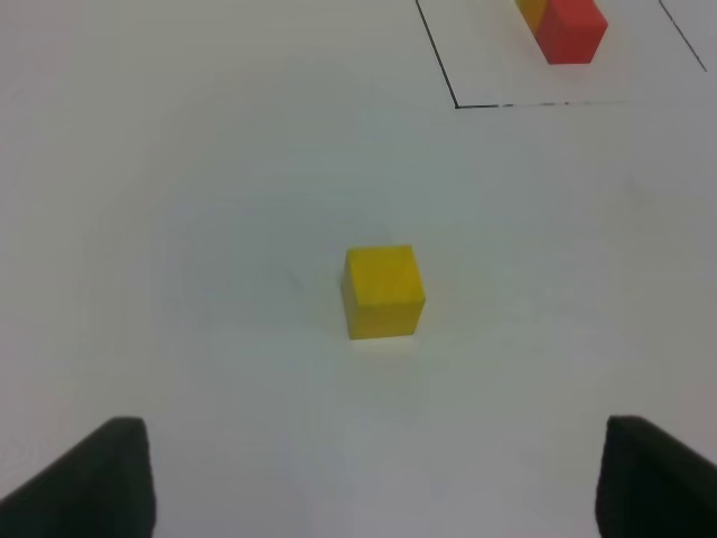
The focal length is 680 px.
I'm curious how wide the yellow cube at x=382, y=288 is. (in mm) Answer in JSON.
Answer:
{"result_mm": 47}
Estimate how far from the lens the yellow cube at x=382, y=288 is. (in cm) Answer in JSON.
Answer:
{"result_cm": 37.5}
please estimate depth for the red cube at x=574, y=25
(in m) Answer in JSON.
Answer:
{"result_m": 0.570}
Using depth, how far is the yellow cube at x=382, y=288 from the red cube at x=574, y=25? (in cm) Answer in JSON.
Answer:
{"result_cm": 33.3}
